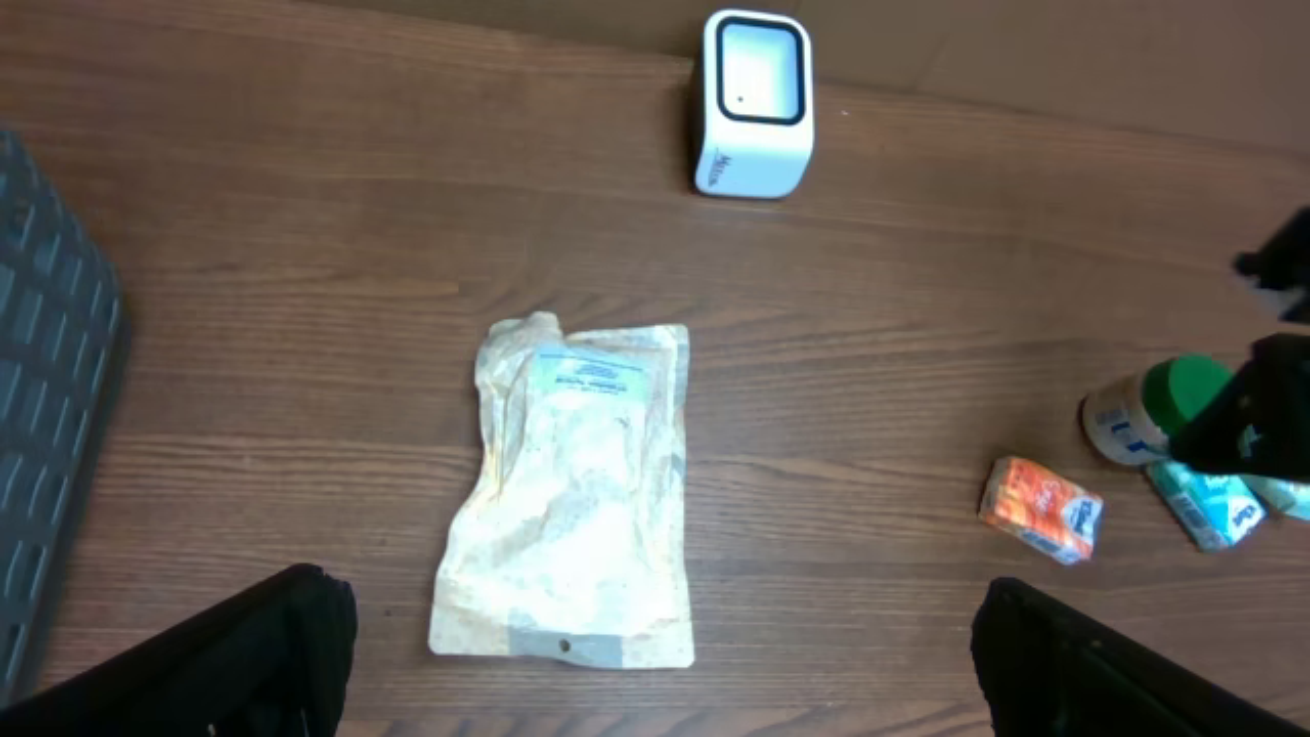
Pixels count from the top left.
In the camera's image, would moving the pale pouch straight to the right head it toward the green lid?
yes

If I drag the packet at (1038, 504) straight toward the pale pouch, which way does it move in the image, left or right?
left

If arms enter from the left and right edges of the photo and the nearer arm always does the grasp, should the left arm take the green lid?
no

